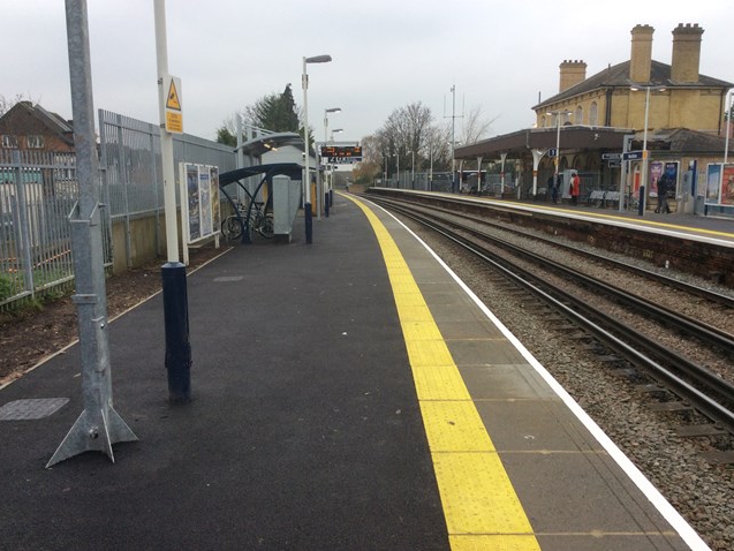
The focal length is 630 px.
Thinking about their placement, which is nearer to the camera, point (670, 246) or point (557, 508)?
point (557, 508)

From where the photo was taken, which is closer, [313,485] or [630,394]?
[313,485]

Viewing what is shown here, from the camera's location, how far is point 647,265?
49.5 feet

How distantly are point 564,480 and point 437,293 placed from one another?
6.32m

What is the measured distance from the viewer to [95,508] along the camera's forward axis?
3434 millimetres

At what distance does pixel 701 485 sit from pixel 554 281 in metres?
8.90

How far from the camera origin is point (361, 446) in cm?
421

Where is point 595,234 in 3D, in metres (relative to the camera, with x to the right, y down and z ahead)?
(7.00, -1.25, 19.21)

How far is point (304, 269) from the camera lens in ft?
41.4

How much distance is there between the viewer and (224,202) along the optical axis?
70.6 ft

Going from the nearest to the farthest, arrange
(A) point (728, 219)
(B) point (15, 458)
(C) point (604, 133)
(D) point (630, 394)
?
(B) point (15, 458) → (D) point (630, 394) → (A) point (728, 219) → (C) point (604, 133)

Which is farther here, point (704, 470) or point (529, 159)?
point (529, 159)

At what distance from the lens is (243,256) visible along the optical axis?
14927 millimetres

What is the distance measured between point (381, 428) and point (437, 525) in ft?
4.20

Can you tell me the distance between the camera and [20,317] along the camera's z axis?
819 cm

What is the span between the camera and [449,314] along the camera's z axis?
8.45 meters

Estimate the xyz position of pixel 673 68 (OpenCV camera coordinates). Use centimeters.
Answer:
(2596, -1752, 5306)

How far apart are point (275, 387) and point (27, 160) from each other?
19.5ft

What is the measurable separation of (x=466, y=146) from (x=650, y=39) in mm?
17107

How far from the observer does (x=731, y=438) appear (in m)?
4.92

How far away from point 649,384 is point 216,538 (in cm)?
472

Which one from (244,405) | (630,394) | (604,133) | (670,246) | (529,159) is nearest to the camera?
(244,405)

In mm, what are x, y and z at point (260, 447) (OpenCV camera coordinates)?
(-712, 1158, 4206)
